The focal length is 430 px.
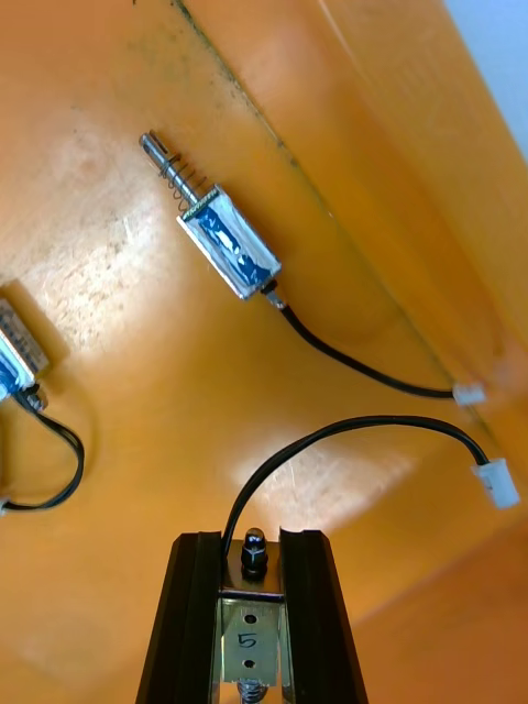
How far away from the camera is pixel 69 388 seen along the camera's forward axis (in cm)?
14.8

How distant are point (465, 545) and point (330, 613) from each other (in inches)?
5.44

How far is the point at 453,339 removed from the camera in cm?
15.2

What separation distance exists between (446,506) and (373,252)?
11.2 cm

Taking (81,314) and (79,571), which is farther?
(79,571)

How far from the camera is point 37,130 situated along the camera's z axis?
0.400ft

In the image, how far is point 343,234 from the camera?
138 mm

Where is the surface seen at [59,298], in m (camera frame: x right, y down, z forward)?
(-0.062, -0.014, 0.138)

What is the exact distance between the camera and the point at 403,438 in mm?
165

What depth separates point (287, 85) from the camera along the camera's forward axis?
12.2 centimetres

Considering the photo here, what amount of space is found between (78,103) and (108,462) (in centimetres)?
11.8

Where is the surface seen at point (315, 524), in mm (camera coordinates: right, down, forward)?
(25, 75, 176)

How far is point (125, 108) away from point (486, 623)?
0.719 ft

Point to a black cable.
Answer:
(363,422)

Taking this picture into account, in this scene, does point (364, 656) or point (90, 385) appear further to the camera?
point (364, 656)

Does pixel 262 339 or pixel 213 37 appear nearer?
pixel 213 37

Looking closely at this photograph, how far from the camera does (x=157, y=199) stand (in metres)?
0.13

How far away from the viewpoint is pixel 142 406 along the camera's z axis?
0.500 ft
